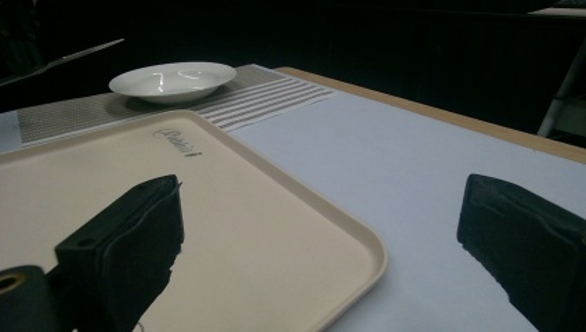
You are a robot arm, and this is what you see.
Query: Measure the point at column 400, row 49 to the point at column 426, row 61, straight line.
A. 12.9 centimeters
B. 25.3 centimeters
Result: A.
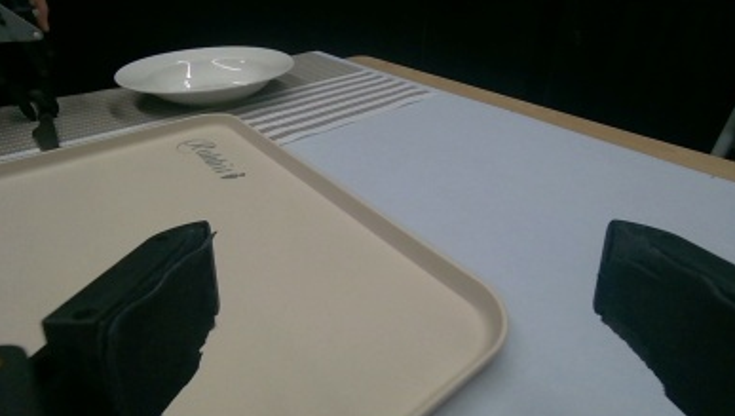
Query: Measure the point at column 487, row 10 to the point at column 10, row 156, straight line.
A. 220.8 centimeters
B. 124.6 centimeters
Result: B.
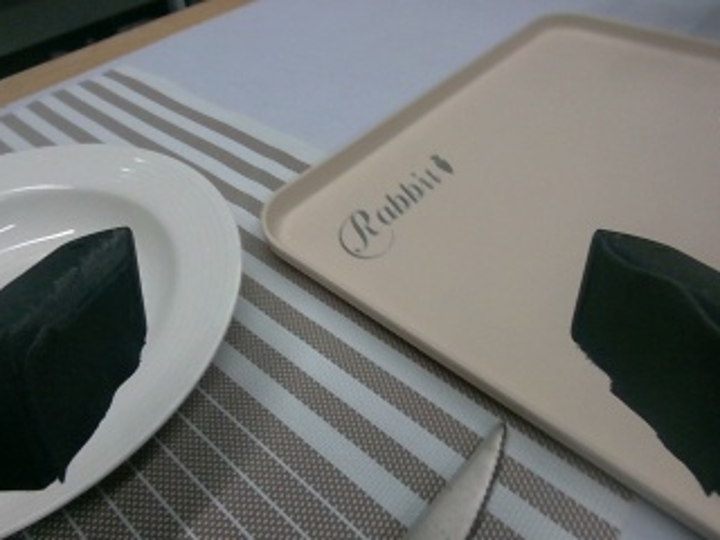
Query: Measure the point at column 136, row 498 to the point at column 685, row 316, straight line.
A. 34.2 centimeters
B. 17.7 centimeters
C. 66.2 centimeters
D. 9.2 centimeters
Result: B.
